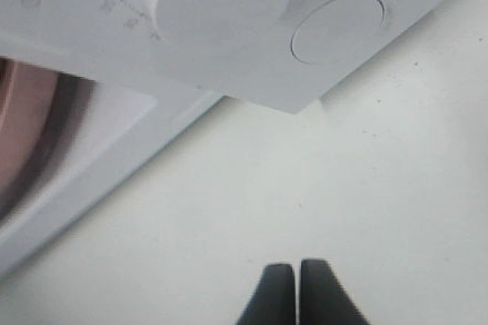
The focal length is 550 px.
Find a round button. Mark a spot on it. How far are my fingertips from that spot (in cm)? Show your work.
Where the fingertips would meet: at (284, 302), depth ≈ 12.0 cm
Round button: at (339, 28), depth ≈ 18.6 cm
Ahead = object depth − fingertip depth = 18.6 − 12.0 = 6.6 cm
Right of the fingertips ≈ 1.8 cm
Down from the fingertips ≈ -7.5 cm
Total distance = √(ahead² + right² + down²) = √(6.6² + 1.8² + (-7.5)²) = 10.2 cm
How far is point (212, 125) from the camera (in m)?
0.29
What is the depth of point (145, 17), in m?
0.15
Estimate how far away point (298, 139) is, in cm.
25.5
